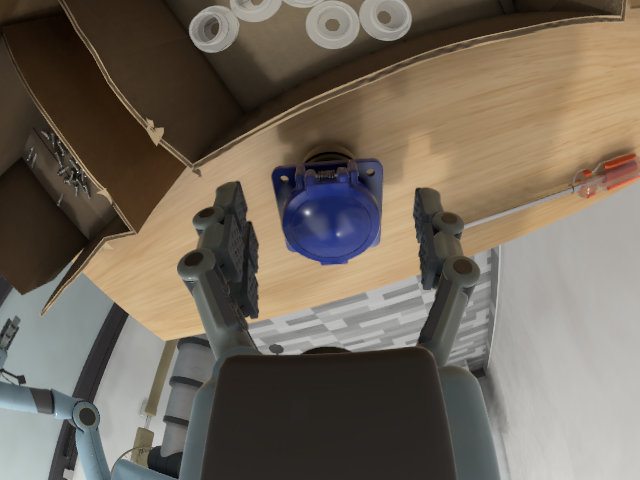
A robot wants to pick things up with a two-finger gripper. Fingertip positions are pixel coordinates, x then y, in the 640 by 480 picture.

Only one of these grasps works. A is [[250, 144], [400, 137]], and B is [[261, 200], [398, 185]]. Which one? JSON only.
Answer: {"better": "B", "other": "slips"}

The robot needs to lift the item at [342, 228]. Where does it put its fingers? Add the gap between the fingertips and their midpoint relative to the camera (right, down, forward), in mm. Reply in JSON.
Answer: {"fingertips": [[262, 200], [397, 194]], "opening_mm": 81, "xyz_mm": [6, -25, 161]}

